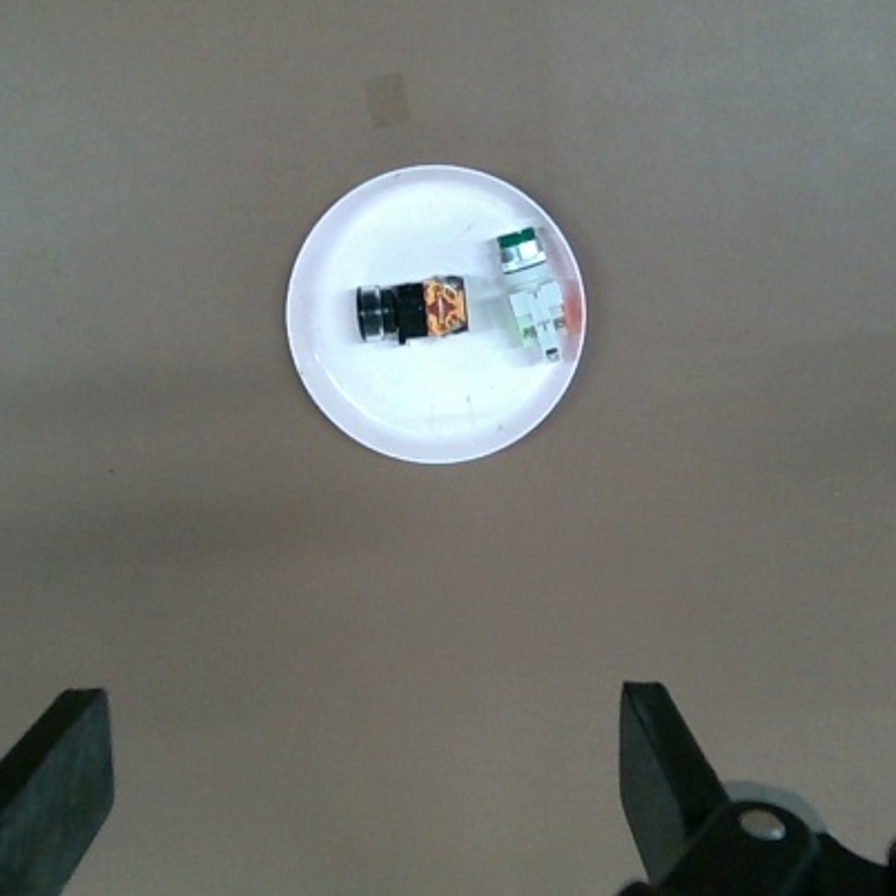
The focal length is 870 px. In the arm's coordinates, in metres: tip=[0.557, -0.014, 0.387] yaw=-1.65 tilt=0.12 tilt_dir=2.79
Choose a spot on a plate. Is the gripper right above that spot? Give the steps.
Plate: pixel (446, 400)
Spot straight below the gripper: (429, 351)
Error right in the picture ≈ 0.011 m
Error up in the picture ≈ -0.032 m
Picture right, in the arm's axes = (cos(yaw), sin(yaw)) = (cos(-1.65), sin(-1.65)) = (-0.079, -0.997)
Picture up, in the arm's axes = (-sin(yaw), cos(yaw)) = (0.997, -0.079)
Move = error right * picture right + error up * picture up = 0.011 * (-0.079, -0.997) + (-0.032) * (0.997, -0.079) = (-0.033, -0.008) m
New position = tip + move = (0.557, -0.014) + (-0.033, -0.008) = (0.524, -0.022) m
Distance to move = sqrt((-0.033)^2 + (-0.008)^2) = 0.034 m
Lined up (within 0.02 m)? 0.034 >= 0.02, so no
